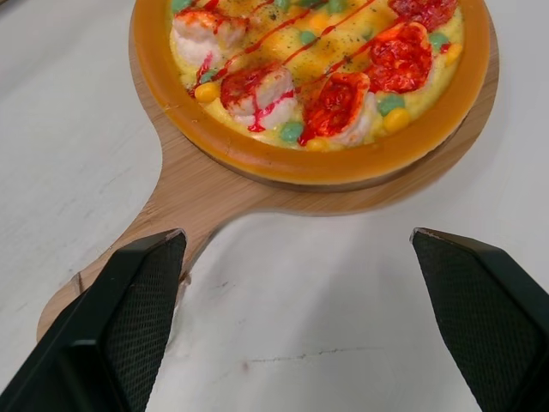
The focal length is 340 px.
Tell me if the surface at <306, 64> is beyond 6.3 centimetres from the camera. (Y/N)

Y

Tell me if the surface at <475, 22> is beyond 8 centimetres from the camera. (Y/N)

Y

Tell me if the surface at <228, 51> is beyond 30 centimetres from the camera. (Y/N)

N

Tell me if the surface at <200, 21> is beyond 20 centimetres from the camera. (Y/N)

N

